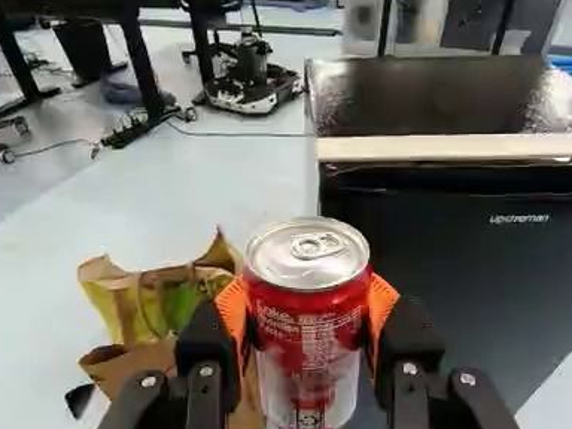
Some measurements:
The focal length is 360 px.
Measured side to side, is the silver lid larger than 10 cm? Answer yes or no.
No

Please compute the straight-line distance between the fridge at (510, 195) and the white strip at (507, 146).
6.2 cm

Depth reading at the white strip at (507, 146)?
42.3 cm

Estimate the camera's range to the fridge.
40.9 cm

